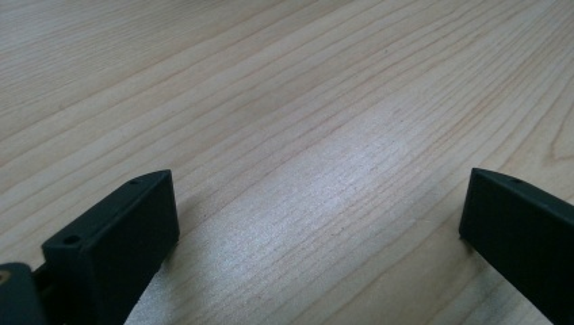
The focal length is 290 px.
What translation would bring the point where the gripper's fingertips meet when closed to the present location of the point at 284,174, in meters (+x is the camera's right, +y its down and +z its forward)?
(-0.011, -0.002, 0.033)

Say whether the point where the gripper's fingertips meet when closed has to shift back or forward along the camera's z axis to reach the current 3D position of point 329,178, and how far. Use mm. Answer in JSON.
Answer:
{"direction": "forward", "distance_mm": 32}

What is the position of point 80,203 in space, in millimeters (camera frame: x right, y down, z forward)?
(-99, 20, 140)

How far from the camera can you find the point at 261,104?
0.546 feet

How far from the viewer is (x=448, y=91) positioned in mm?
171

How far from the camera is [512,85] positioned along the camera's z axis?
0.568 ft

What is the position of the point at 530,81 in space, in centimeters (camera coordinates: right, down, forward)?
(14.5, -4.8, 17.5)

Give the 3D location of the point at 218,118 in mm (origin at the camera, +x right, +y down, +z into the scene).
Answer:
(-38, -24, 162)

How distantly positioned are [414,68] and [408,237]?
4.15 inches

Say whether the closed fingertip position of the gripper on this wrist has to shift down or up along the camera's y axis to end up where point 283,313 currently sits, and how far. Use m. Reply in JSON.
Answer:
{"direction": "down", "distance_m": 0.054}

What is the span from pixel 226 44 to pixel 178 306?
0.498 feet

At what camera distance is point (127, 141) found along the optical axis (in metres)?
0.15

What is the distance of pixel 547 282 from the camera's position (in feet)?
0.25

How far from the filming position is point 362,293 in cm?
12.2

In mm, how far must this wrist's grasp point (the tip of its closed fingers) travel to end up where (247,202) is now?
41

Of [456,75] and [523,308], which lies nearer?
[523,308]

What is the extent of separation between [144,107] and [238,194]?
0.254 ft

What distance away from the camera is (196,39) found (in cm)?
19.0

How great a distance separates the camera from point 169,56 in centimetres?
18.4

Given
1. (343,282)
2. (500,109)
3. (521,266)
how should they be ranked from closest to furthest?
(521,266) < (343,282) < (500,109)

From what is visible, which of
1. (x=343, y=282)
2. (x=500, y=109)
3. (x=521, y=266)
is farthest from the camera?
(x=500, y=109)

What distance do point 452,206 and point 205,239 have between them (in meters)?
0.12

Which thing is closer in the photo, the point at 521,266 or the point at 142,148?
the point at 521,266

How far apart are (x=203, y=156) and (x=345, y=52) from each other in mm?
109

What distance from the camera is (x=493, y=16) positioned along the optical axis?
200 millimetres

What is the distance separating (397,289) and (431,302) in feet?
0.05

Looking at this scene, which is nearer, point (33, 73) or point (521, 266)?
point (521, 266)
